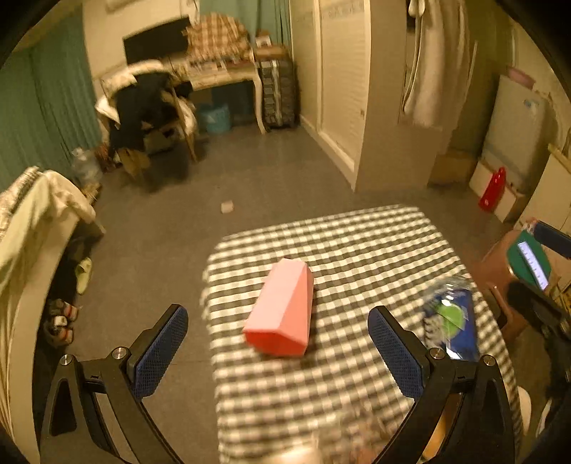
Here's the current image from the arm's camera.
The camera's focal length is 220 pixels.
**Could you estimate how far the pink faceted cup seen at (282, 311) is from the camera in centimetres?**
19.2cm.

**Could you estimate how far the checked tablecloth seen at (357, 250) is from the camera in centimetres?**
30.5cm.

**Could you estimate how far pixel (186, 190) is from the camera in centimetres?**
133.4cm.

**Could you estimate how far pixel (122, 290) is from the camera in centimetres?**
85.6cm.

